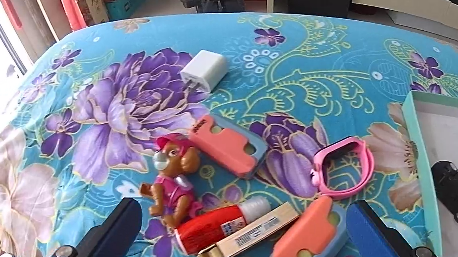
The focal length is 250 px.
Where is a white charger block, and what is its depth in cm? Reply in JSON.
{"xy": [203, 75], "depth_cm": 26.4}
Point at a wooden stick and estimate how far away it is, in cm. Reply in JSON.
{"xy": [253, 236], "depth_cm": 16.3}
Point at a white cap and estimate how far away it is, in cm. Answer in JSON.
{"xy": [256, 208], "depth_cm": 17.9}
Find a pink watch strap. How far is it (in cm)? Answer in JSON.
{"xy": [345, 166], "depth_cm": 21.4}
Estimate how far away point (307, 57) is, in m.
0.30
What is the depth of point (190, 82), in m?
0.28
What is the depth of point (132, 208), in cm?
9.7
